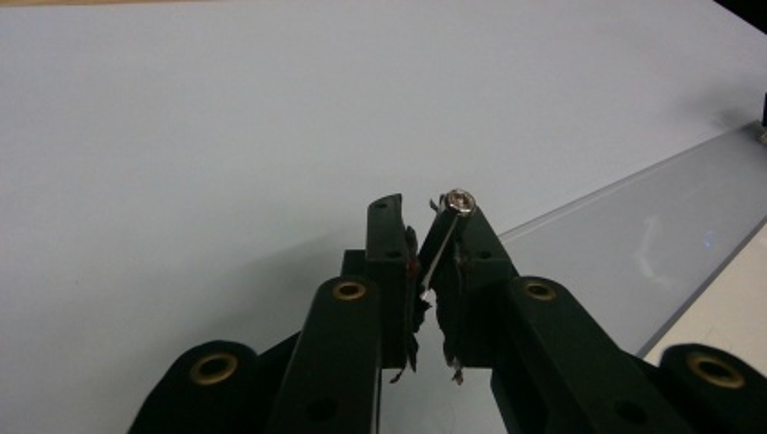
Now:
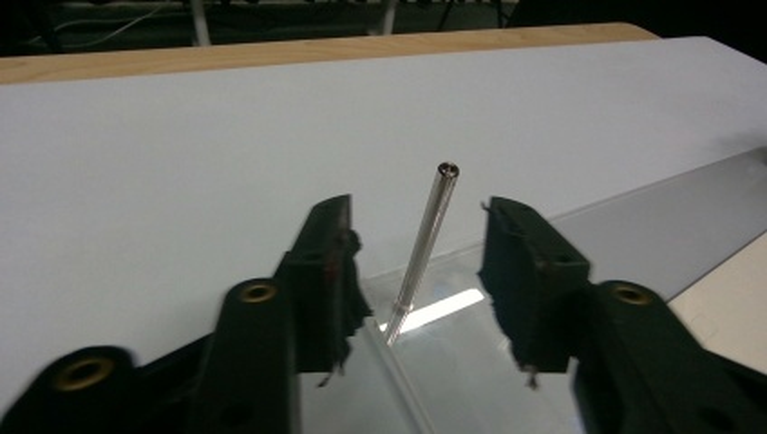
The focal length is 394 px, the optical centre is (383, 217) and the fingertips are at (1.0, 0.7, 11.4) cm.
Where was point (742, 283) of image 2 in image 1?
[744, 286]
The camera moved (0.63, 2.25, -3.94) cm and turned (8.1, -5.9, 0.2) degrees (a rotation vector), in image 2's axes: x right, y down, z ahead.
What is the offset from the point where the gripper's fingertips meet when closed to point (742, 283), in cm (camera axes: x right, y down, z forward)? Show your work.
Match in image 1: (744, 286)
Lens distortion: small
Corrected for the turn = (744, 286) rotated by (-8.1, 5.9, -0.2) degrees = (844, 355)
Disparity in x = 844 - 742 = 102 px
Pixels from centre = 844 - 383 = 461 px
Depth = (focal length × move right - pixels from centre × move ahead) / disparity = (394 × 0.63 - 461 × (-3.94)) / 102 = (248.22 - (-1816.34)) / 102 = 2064.56 / 102 = 20.2 cm
Right of the camera ≈ 18.6 cm
Down from the camera ≈ 3.4 cm
Offset = (right, down, depth) - fingertips = (18.6, 3.4, 20.2) - (1.0, 0.7, 11.4) = (17.6, 2.7, 8.8) cm
Between the fingers? no
